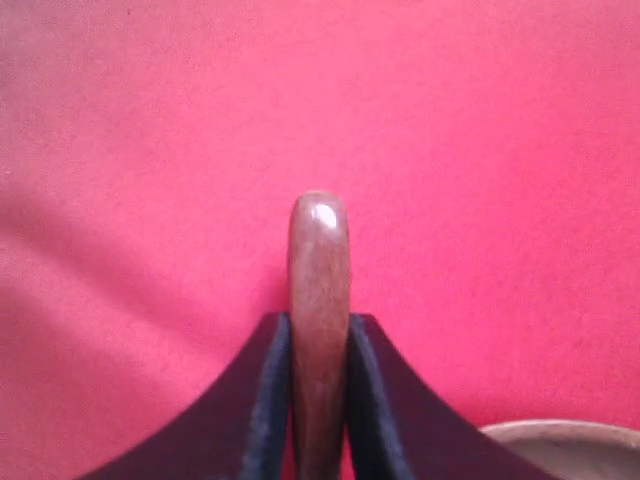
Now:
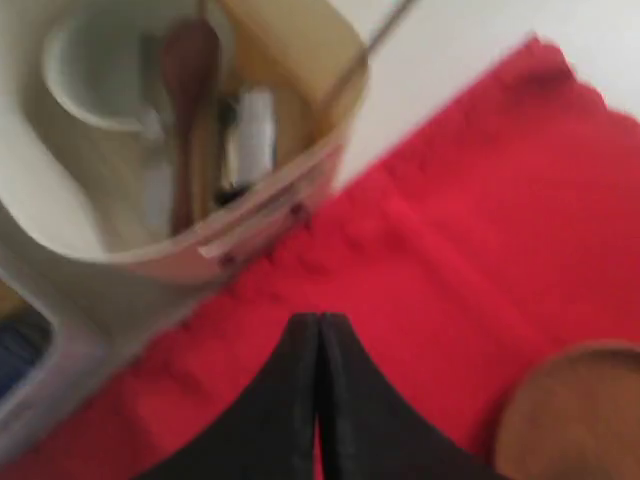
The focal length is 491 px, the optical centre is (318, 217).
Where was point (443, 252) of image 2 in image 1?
[35, 290]
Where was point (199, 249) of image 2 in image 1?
out of view
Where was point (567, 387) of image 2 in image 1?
out of view
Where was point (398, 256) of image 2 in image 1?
out of view
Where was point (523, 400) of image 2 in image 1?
out of view
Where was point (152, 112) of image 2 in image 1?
out of view
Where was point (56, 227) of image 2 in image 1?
out of view
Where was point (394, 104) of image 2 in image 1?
out of view
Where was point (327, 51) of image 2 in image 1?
out of view
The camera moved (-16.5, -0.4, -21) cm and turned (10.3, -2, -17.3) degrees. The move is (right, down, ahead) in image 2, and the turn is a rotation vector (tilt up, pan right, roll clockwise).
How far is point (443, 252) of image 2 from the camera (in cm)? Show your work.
Match in image 1: (35, 290)
Lens distortion: small
With the camera's turn undone = (35, 290) rotated by (-10.3, 2, 17.3) degrees = (28, 292)
Shift in x = 28 − 443 = -415 px
Pixels from centre = 28 − 318 = -290 px
Depth = (focal length × move right − pixels from centre × move ahead) ÷ shift = (491 × (-16.5) − (-290) × (-21)) ÷ (-415) = (-8101.5 − 6090) ÷ (-415) = -14191.5 ÷ (-415) = 34.2 cm
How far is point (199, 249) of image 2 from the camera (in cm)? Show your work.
Match in image 1: out of view, so can't triangulate
Estimated depth ≈ 22.3 cm
